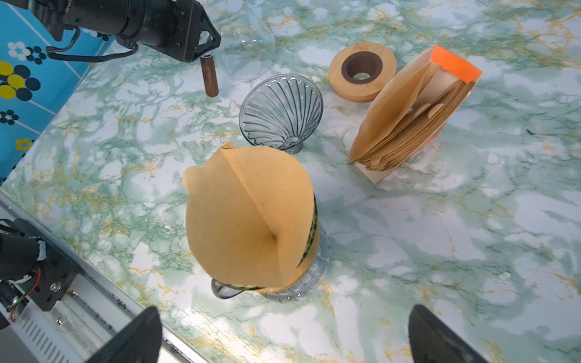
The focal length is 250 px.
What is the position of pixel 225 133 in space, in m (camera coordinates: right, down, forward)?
(-0.112, -0.079, 0.435)

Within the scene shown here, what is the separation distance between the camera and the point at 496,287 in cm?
27.2

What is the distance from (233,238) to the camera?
200 millimetres

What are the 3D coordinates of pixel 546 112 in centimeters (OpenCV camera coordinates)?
(32.2, -8.2, 32.3)

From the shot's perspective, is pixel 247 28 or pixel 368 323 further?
pixel 247 28

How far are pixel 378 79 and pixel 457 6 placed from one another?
0.20 metres

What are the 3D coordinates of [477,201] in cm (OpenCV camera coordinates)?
(22.0, 2.2, 30.5)

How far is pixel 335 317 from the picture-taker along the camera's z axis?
11.67 inches

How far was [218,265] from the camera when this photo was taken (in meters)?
0.17

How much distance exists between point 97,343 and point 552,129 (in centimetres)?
64.7

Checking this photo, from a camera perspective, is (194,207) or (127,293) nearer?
(194,207)

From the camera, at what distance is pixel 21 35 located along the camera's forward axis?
538 millimetres

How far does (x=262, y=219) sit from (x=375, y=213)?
0.16 m

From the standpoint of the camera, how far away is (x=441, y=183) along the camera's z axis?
32.2cm

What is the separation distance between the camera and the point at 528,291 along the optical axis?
26.5cm

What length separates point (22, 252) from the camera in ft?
1.28

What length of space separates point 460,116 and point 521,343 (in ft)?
0.82

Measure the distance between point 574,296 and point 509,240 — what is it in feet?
0.22

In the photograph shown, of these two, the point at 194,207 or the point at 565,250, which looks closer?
the point at 194,207

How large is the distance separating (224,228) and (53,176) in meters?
0.53

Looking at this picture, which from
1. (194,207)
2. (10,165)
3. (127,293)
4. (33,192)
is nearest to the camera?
(194,207)

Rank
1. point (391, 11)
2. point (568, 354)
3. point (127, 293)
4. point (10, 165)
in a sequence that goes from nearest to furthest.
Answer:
point (568, 354) < point (127, 293) < point (391, 11) < point (10, 165)

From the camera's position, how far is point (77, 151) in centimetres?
50.9
